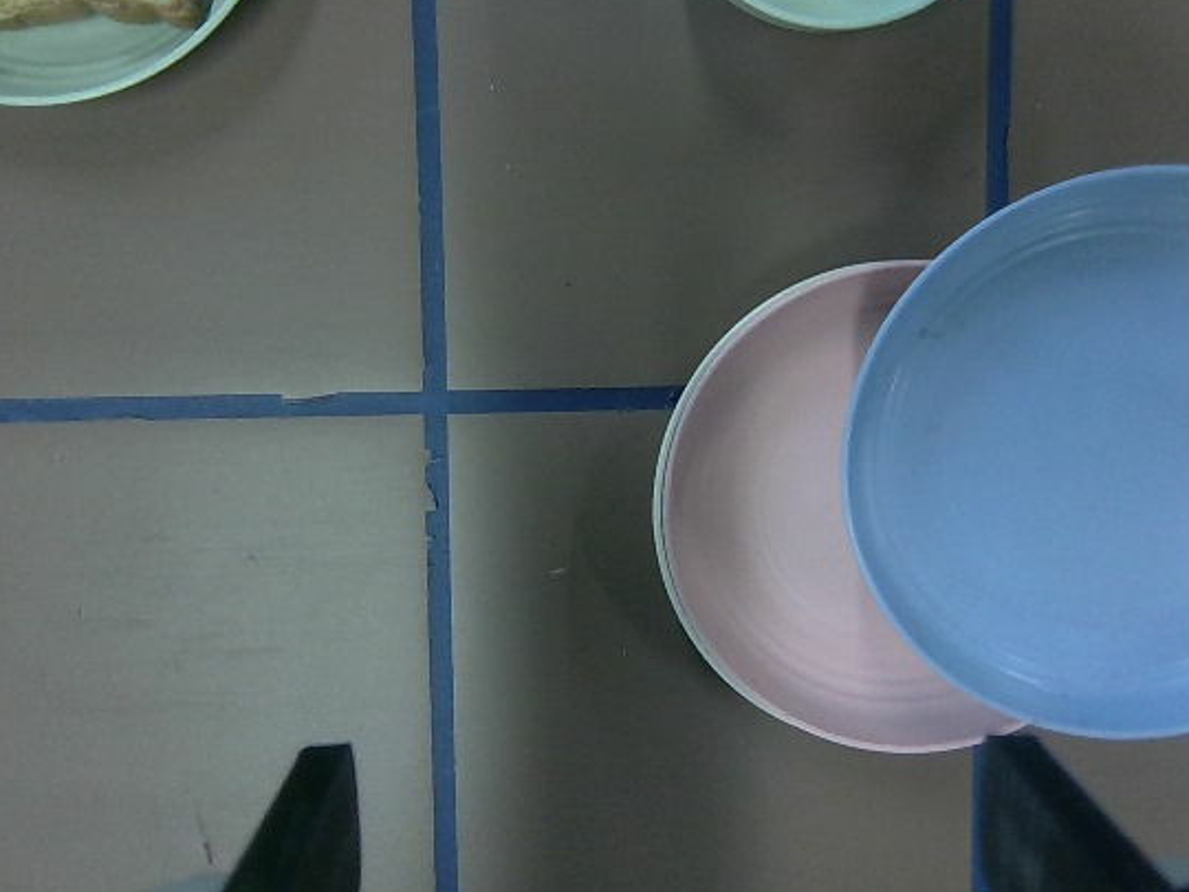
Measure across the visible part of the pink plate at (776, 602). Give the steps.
Actual size ≈ 19.3 cm
Edges: (768, 301), (860, 745)
Size in pixels = √((860 - 768)² + (745 - 301)²) = 453 px
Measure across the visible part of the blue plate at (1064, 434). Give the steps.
Actual size ≈ 19.4 cm
Edges: (1062, 183), (1062, 730)
Size in pixels = 730 - 183 = 547 px
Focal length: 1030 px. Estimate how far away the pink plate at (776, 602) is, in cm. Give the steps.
Distance from the camera = focal length × actual size / size in pixels = 1030 × 19.3 / 453 = 43.9 cm
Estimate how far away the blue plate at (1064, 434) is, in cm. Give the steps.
Distance from the camera = focal length × actual size / size in pixels = 1030 × 19.4 / 547 = 36.5 cm
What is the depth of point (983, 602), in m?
0.392
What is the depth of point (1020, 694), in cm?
38.2
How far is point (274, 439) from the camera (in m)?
0.443
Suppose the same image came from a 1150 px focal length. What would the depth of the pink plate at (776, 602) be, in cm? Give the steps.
Distance from the camera = focal length × actual size / size in pixels = 1150 × 19.3 / 453 = 49.0 cm
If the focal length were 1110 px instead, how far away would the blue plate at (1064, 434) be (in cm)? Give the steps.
Distance from the camera = focal length × actual size / size in pixels = 1110 × 19.4 / 547 = 39.4 cm
